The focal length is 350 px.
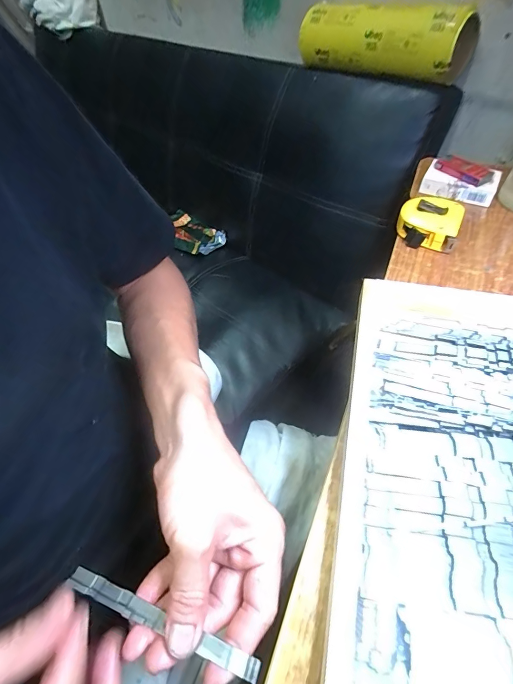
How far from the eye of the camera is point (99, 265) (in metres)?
0.280

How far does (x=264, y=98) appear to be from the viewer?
892 millimetres

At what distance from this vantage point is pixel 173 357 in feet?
0.967

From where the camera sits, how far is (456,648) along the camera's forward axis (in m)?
0.181

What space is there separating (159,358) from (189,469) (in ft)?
0.355

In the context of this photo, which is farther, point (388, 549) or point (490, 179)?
point (490, 179)

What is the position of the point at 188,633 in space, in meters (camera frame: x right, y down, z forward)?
(-0.039, 0.168, 0.204)

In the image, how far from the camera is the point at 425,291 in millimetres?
331

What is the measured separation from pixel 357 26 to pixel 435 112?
9.98 inches

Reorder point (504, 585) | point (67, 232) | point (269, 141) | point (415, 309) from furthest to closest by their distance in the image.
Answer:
1. point (269, 141)
2. point (415, 309)
3. point (67, 232)
4. point (504, 585)

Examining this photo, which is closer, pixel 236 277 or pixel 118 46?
pixel 236 277

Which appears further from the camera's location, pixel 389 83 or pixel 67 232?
pixel 389 83

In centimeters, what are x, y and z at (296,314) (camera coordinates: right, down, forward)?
(9.7, -6.6, 84.2)

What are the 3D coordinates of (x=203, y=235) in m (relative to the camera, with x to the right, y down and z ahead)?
(-0.159, -0.320, 1.046)

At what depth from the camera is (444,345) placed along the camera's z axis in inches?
12.21

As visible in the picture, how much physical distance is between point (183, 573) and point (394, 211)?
0.702 m

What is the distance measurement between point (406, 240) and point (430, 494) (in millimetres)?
298

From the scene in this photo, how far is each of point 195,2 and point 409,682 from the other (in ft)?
4.698

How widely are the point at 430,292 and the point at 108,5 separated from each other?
5.668ft

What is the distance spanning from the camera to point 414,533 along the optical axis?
0.705 feet

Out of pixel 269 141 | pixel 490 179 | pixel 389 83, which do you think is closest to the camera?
pixel 490 179

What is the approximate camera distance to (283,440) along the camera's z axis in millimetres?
517

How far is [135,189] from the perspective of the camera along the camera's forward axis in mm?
305
